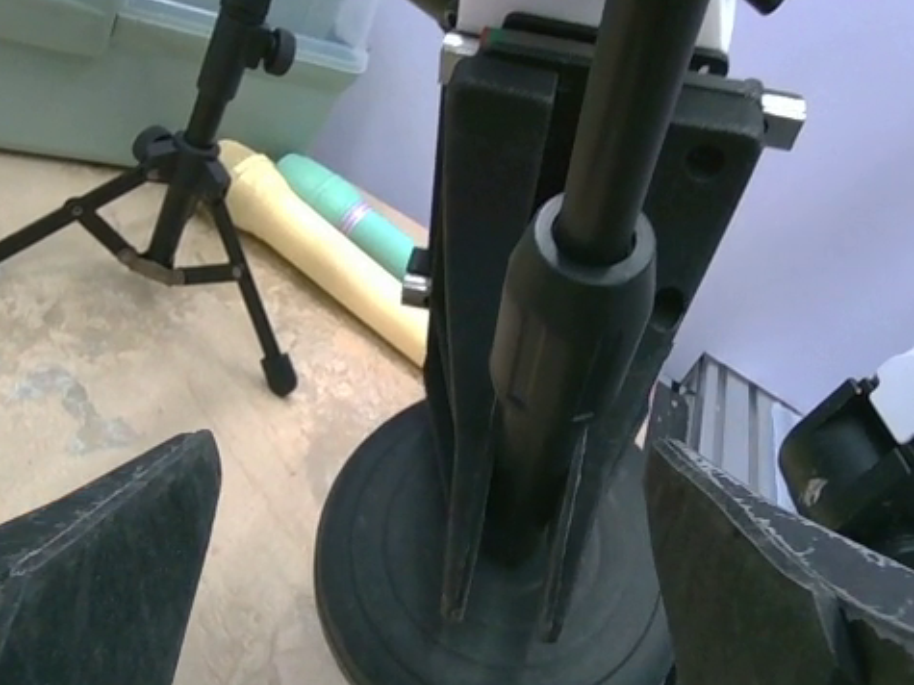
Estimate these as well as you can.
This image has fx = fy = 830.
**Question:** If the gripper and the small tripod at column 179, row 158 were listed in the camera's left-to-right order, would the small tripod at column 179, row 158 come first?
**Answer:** Yes

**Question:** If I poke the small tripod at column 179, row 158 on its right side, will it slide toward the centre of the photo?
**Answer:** No

